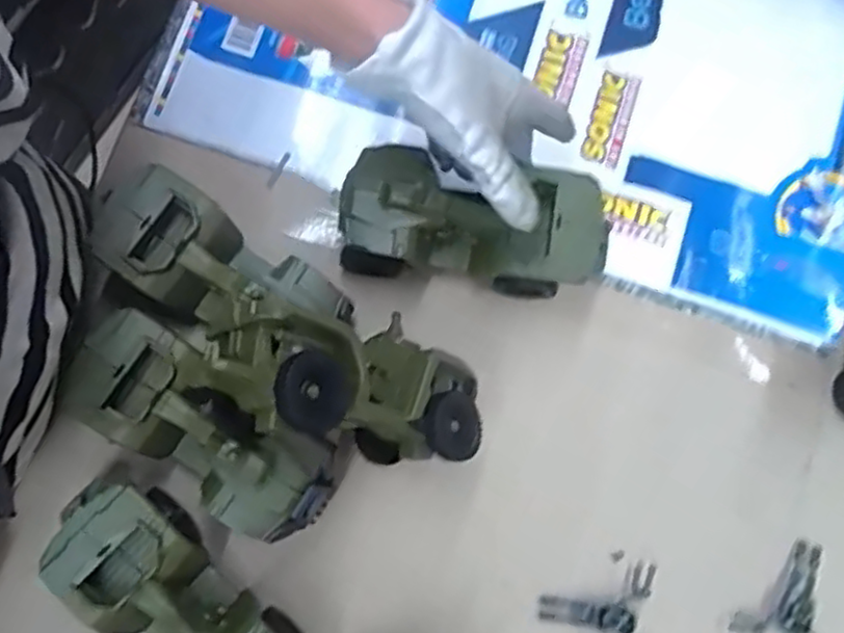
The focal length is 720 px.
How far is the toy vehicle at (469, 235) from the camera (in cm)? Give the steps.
Edges: (339, 203), (609, 240)
Physical size ≈ 19.1 cm
Size in the image = √((609 - 339)² + (240 - 203)²) = 273 px
Depth = focal length · physical size / size in the image = 720 · 19.1 / 273 = 50.4 cm
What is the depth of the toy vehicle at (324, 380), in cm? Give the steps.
Edges: (214, 370), (476, 380)
Physical size ≈ 16.0 cm
Size in the image = √((476 - 214)² + (380 - 370)²) = 262 px
Depth = focal length · physical size / size in the image = 720 · 16.0 / 262 = 44.0 cm
